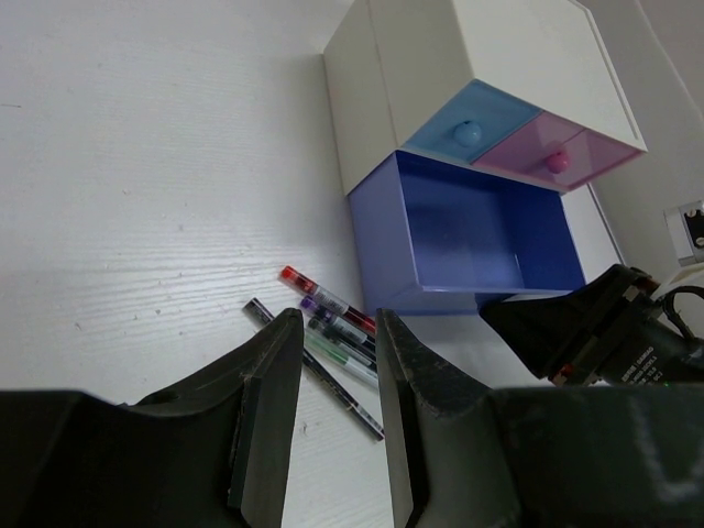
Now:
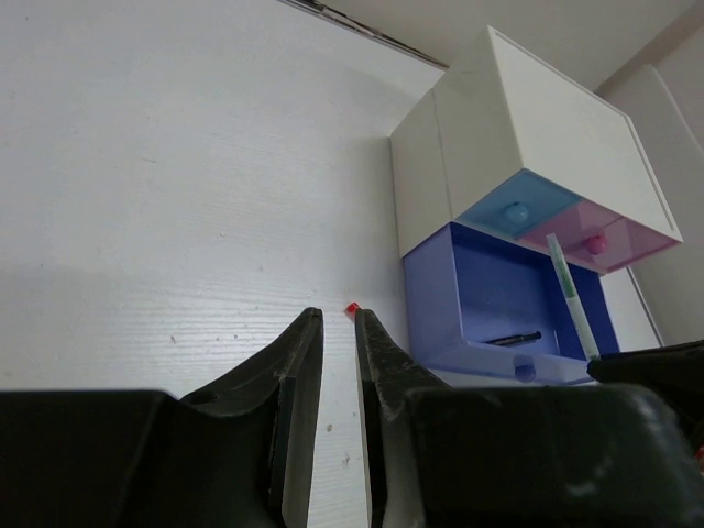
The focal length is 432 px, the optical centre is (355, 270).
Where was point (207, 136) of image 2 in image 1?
[89, 69]
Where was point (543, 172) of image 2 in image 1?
[497, 82]
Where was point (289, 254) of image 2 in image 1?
[214, 206]
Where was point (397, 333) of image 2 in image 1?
[348, 282]
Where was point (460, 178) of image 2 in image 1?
[403, 98]
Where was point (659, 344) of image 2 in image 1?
[619, 260]
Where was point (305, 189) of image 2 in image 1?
[225, 126]
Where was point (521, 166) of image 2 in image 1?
[472, 77]
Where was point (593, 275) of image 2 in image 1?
[554, 195]
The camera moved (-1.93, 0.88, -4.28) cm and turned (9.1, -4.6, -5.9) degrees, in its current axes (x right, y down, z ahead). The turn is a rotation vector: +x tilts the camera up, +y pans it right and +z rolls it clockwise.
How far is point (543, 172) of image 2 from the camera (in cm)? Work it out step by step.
Same point in image 1: (497, 82)
Lens distortion: small
With the camera's turn undone = (497, 82) rotated by (-9.1, 4.6, 5.9) degrees = (543, 171)
Shift in y = 171 - 172 = -1 px, too small to triangulate
Estimated depth ≈ 32.6 cm
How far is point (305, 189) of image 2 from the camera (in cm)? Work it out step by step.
Same point in image 1: (225, 126)
Lens distortion: small
With the camera's turn undone = (225, 126) rotated by (-9.1, 4.6, 5.9) degrees = (277, 191)
Shift in x = 277 - 305 = -28 px
Pixels from centre = 277 - 355 = -78 px
Depth = (focal length · move right - pixels from centre · move ahead) / shift = (432 · (-1.93) - (-78) · (-4.28)) / (-28) = (-833.76 - 333.84) / (-28) = -1167.6 / (-28) = 41.7 cm
